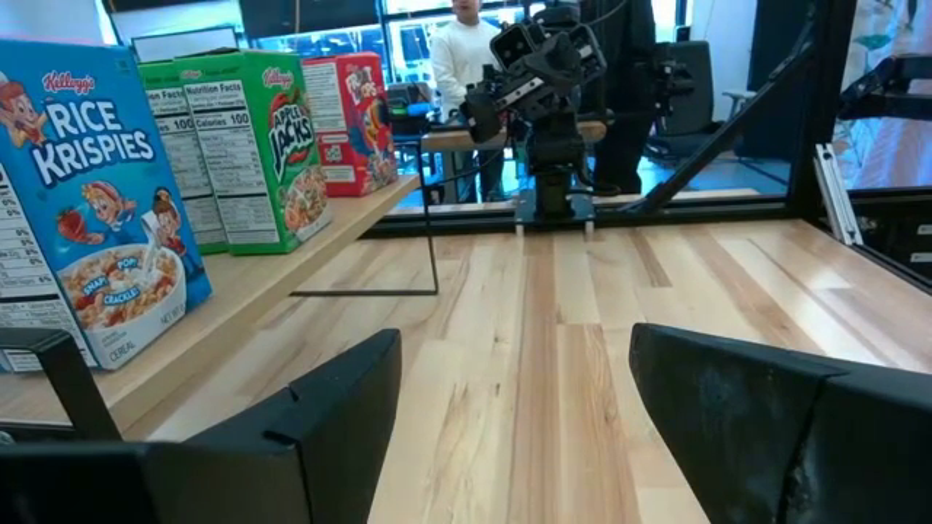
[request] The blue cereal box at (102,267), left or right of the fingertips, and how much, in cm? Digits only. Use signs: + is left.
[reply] +15.7
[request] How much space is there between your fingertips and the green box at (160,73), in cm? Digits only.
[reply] 28.4
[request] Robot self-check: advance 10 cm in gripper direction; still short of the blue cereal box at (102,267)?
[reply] No.
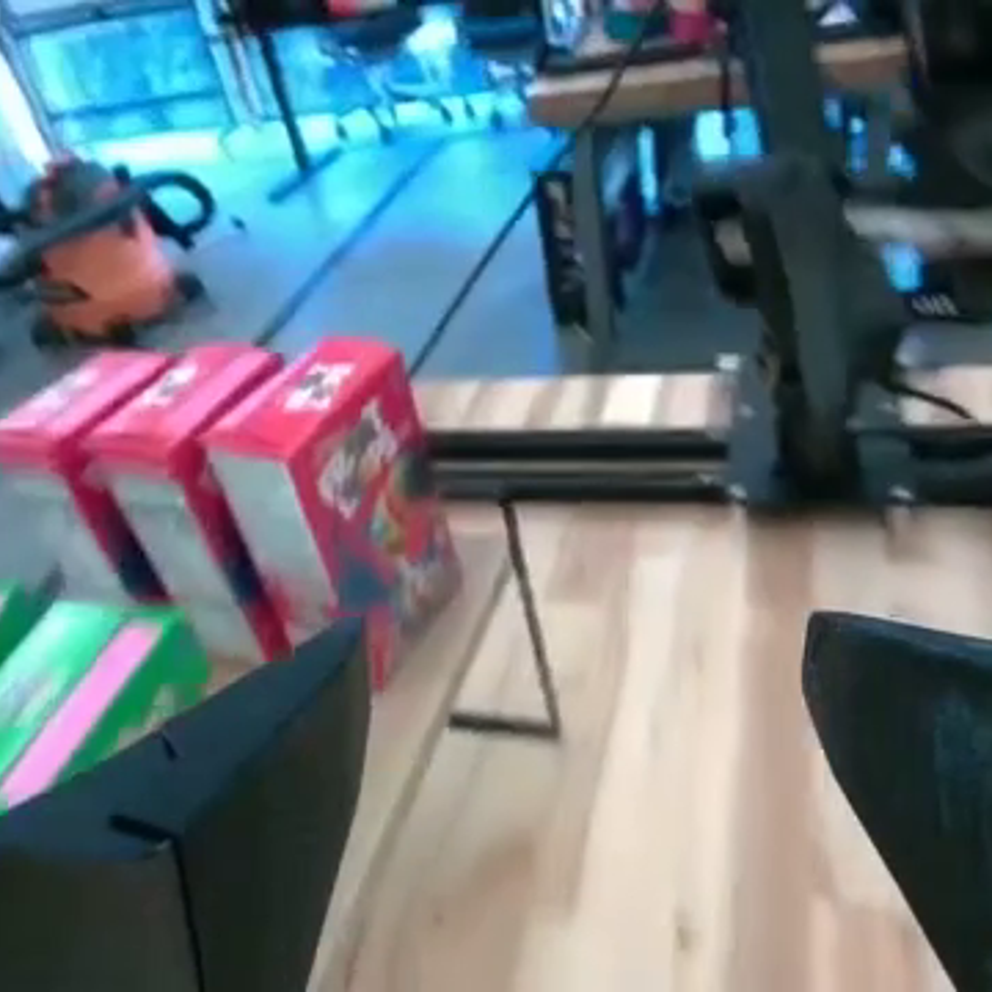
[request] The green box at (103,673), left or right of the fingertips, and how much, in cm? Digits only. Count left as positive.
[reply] +11.1
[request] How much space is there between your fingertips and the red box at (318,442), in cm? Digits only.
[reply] 21.7
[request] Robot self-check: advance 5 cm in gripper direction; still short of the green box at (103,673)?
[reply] Yes.
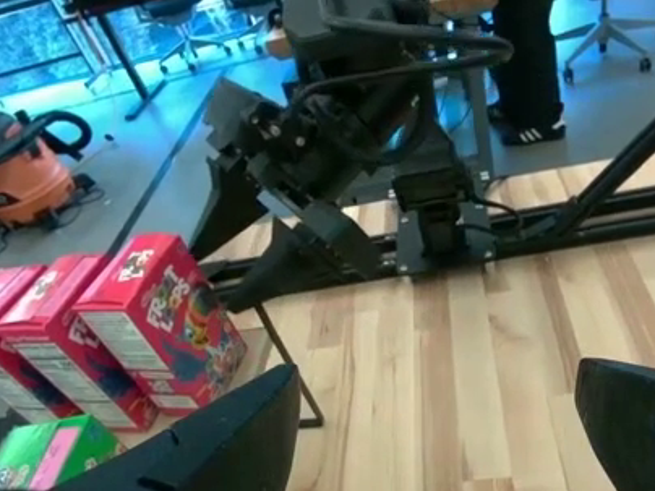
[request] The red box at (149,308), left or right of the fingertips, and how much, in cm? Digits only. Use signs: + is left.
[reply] +16.4
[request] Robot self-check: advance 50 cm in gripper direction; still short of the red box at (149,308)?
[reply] No.
